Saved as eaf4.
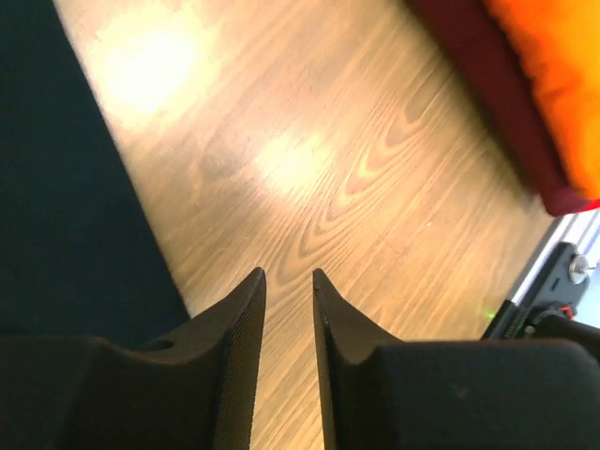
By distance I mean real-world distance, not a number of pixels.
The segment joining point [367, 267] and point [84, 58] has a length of 7.0 inches.
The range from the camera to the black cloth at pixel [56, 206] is 5.5 inches.
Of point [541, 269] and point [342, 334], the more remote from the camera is point [541, 269].
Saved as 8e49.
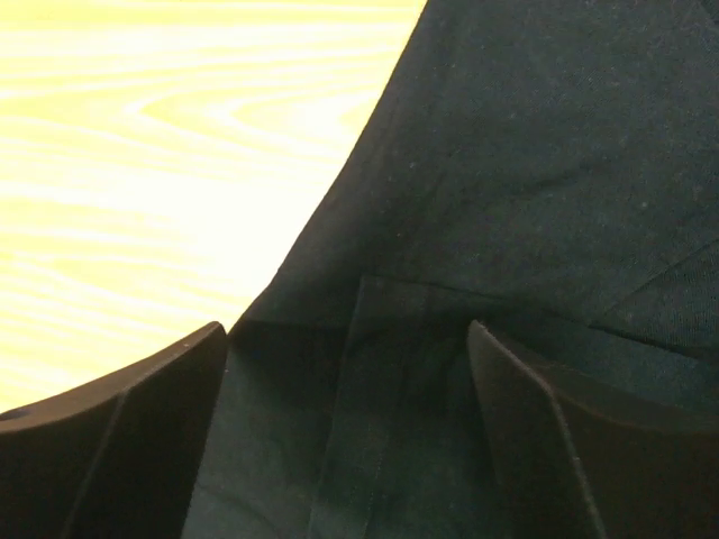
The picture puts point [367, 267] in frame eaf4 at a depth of 9.1 inches.
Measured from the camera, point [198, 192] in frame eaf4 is 6.6 inches away.
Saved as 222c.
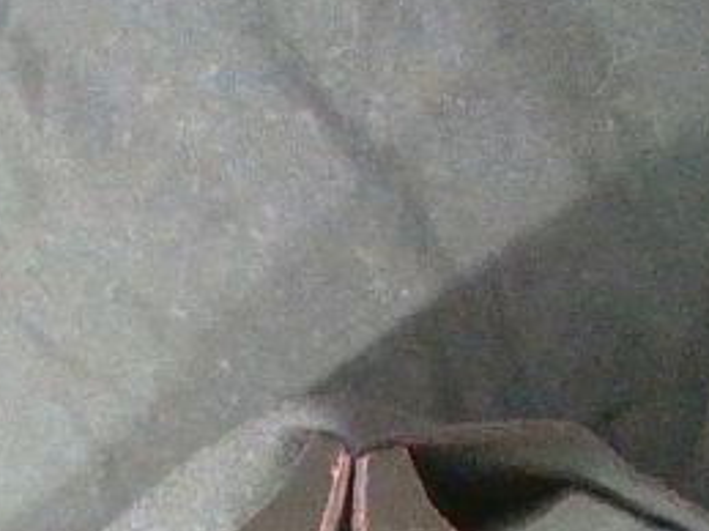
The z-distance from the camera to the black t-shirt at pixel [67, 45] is 10.1 inches.
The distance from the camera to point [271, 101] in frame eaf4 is 7.0 inches.
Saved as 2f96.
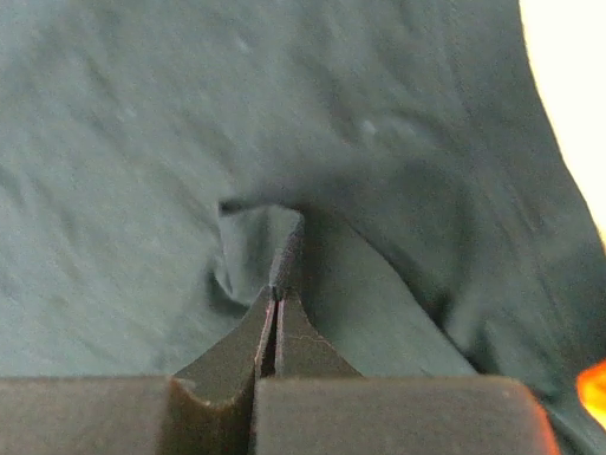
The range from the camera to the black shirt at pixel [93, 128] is 7.8 inches.
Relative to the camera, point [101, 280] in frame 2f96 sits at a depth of 9.0 inches.
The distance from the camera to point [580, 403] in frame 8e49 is 3.1 inches.
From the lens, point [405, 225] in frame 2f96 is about 6.7 inches away.
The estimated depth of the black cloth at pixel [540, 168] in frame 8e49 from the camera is 5.7 inches.
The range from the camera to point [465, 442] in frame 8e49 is 6.1 inches.
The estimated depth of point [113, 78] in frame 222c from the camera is 9.9 inches.
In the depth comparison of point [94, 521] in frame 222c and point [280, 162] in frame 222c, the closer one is point [280, 162] in frame 222c.
